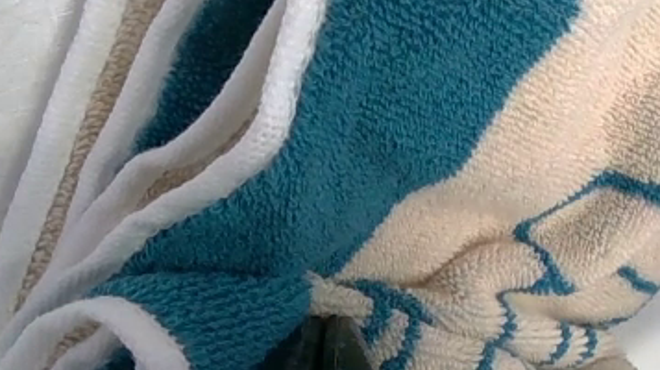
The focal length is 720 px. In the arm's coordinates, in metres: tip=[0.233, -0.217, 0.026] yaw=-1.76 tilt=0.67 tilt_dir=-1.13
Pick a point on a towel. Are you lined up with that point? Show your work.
Towel: pixel (494, 13)
Spot straight below the gripper: (287, 287)
Error right in the picture: about 0.021 m
Error up in the picture: about 0.064 m
Picture right, in the arm's axes = (cos(yaw), sin(yaw)) = (cos(-1.76), sin(-1.76)) = (-0.188, -0.982)
Picture up, in the arm's axes = (-sin(yaw), cos(yaw)) = (0.982, -0.188)
Move = error right * picture right + error up * picture up = 0.021 * (-0.188, -0.982) + 0.064 * (0.982, -0.188) = (0.059, -0.033) m
New position = tip + move = (0.233, -0.217) + (0.059, -0.033) = (0.292, -0.250) m
Distance to move = sqrt(0.059^2 + (-0.033)^2) = 0.068 m
Lined up (within 0.02 m)? 0.068 >= 0.02, so no
